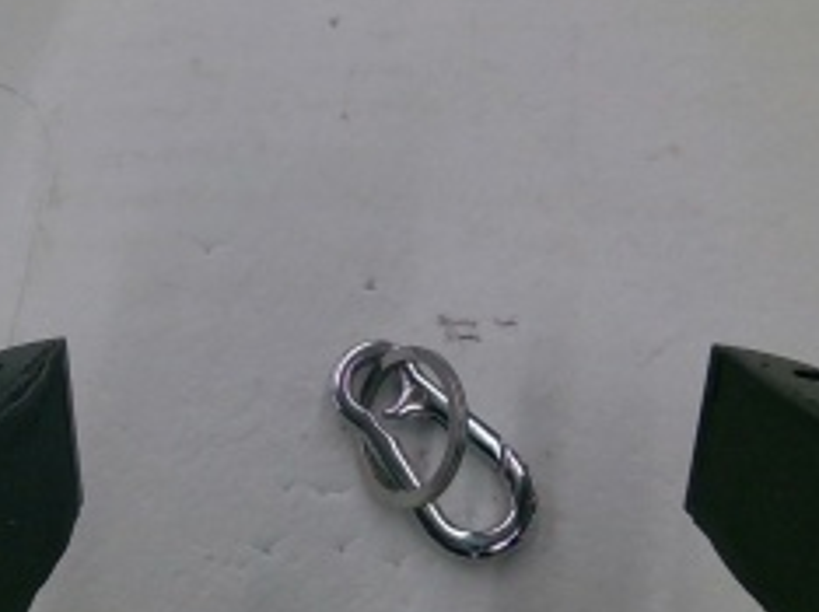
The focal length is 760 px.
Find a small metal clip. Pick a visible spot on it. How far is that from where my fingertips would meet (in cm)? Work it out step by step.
Where the fingertips would meet: at (373, 393), depth ≈ 11.4 cm
Small metal clip: at (428, 400), depth ≈ 15.3 cm
Ahead = object depth - fingertip depth = 15.3 - 11.4 = 3.9 cm
Right of the fingertips ≈ 1.5 cm
Down from the fingertips ≈ 0.4 cm
Straight-line distance = √(ahead² + right² + down²) = √(3.9² + 1.5² + 0.4²) = 4.2 cm
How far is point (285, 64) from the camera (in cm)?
18.4
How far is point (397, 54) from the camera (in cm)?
18.1
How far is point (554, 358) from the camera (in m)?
0.15
